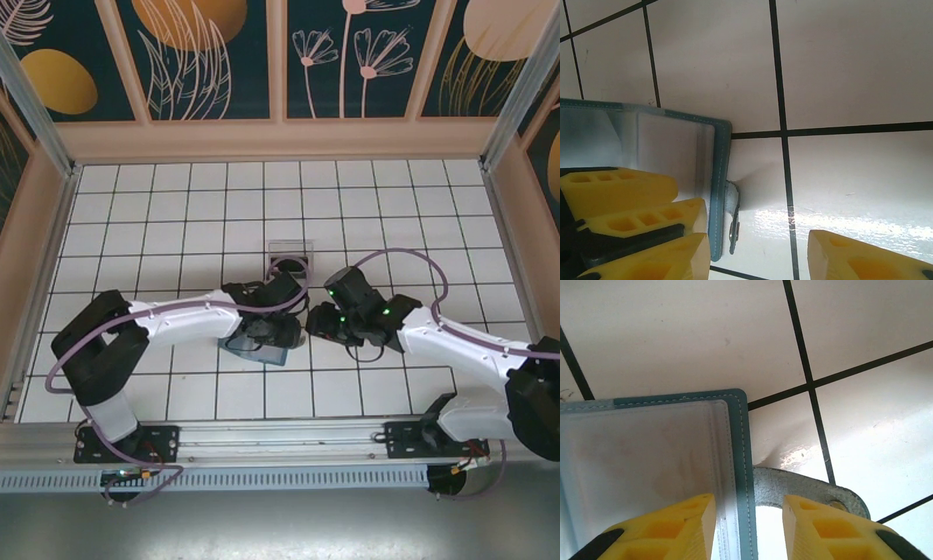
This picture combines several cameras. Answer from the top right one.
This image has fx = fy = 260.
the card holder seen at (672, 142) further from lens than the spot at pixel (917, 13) Yes
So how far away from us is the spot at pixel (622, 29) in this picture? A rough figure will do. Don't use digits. Two hundred nine millimetres
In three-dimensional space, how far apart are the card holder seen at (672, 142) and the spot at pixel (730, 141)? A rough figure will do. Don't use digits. Forty-seven millimetres
